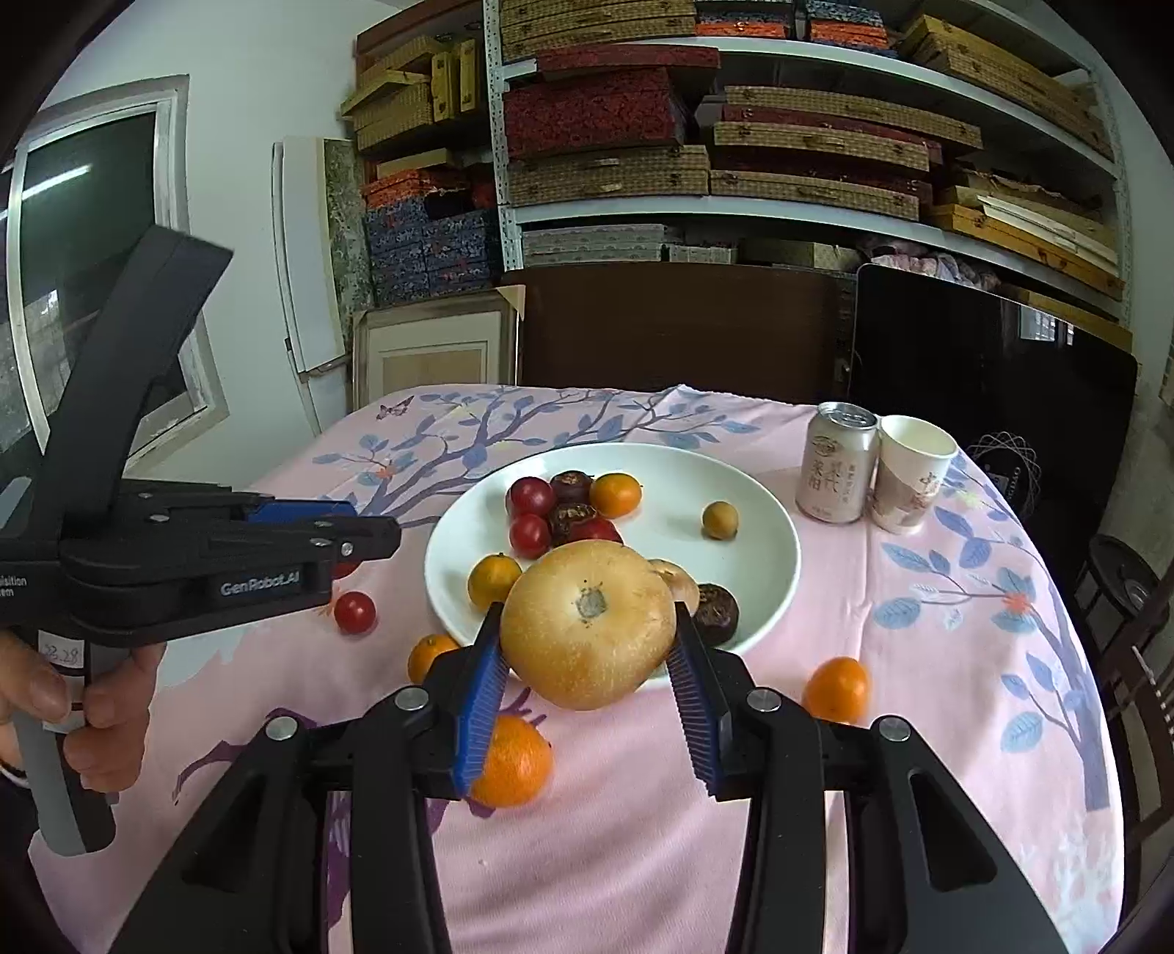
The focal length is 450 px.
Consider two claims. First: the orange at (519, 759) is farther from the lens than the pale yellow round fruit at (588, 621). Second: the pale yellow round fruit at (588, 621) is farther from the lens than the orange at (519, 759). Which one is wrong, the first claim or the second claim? the second claim
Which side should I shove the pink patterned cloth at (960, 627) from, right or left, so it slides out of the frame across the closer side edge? left
